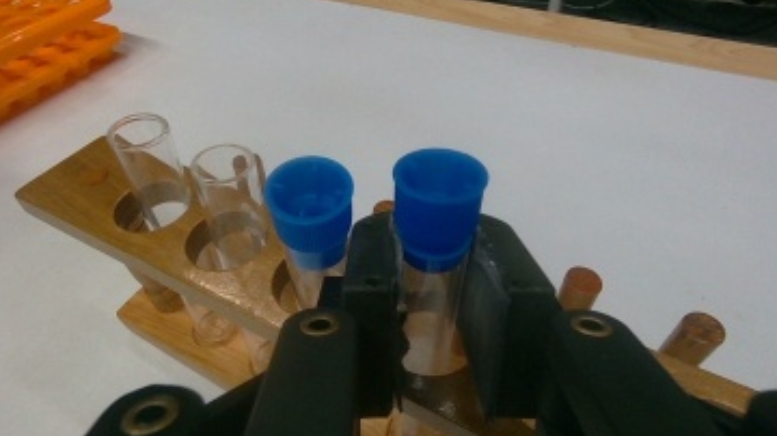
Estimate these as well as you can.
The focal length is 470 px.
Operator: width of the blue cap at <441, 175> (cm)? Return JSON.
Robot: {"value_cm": 1.3}
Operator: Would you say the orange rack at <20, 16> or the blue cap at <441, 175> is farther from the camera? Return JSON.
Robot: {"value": "orange rack"}
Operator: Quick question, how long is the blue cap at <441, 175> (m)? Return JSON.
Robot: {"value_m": 0.020}
